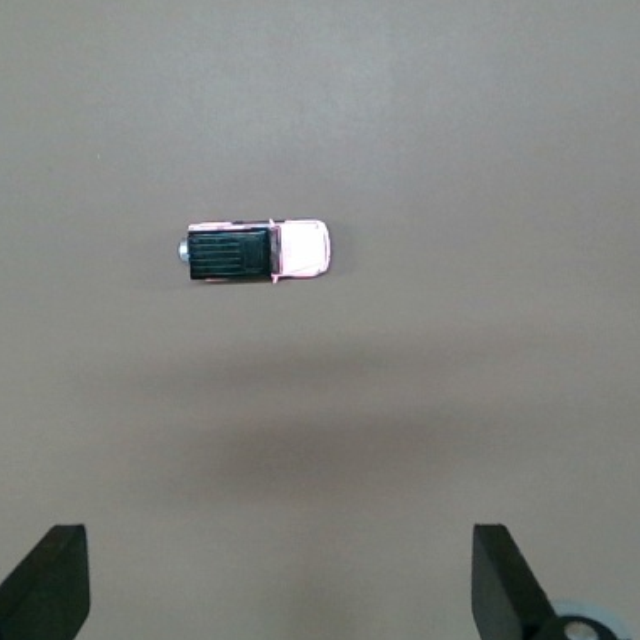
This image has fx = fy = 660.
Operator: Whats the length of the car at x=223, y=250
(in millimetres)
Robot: 133 mm.
